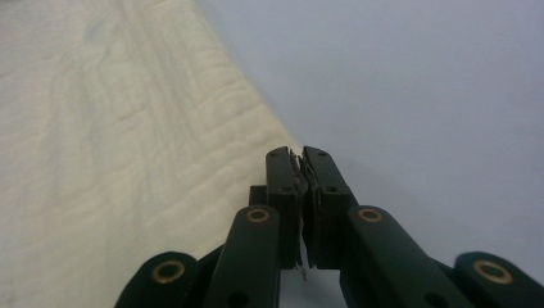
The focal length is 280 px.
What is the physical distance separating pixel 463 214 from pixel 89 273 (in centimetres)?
13.9

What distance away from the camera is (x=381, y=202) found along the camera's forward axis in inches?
4.48

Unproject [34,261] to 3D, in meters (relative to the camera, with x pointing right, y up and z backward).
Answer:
(-0.083, -0.038, -0.097)

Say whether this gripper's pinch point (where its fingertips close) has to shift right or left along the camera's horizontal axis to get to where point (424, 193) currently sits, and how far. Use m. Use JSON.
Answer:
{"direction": "right", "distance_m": 0.054}

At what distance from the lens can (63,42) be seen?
183 mm

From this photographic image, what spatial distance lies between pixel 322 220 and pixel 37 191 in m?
0.122

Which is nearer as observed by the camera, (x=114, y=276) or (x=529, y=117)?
(x=114, y=276)

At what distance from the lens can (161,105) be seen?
0.144 meters

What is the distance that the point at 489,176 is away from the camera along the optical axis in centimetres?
11.4

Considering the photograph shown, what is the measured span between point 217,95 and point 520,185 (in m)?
0.136

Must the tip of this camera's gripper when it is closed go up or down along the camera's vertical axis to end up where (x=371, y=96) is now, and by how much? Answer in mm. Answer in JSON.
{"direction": "up", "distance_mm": 35}

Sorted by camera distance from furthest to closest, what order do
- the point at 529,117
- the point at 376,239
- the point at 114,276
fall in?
the point at 529,117 > the point at 114,276 > the point at 376,239

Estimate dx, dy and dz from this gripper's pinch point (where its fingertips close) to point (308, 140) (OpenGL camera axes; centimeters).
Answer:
(0.9, 1.3, -1.9)

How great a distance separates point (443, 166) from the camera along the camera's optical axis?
0.118 meters

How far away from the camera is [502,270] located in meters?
0.055

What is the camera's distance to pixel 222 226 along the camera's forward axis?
97 millimetres

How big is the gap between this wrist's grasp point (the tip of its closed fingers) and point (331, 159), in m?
0.023

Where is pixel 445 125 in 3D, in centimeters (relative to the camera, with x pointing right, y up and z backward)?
(8.0, 1.3, -12.7)

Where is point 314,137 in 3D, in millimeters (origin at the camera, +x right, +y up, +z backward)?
(20, 7, -132)

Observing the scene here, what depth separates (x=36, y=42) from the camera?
0.608 ft

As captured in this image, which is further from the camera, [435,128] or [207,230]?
[435,128]

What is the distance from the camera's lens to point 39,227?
0.106 metres

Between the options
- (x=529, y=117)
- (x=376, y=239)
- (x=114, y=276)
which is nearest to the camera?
(x=376, y=239)

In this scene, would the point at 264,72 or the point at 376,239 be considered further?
the point at 264,72

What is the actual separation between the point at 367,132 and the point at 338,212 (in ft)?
0.217

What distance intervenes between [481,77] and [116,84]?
19.5cm

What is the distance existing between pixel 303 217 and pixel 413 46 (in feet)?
0.401
